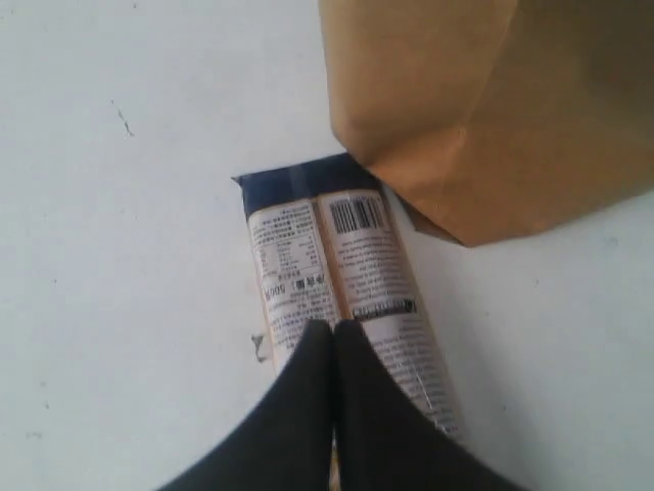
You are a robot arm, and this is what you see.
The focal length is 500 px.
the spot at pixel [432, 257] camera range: 12.9 inches.
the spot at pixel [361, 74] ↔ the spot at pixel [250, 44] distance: 9.3 inches.
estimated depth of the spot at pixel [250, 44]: 16.8 inches.
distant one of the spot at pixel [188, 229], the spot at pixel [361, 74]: The spot at pixel [188, 229].
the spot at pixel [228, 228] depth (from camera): 13.5 inches.
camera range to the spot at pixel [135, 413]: 11.5 inches.
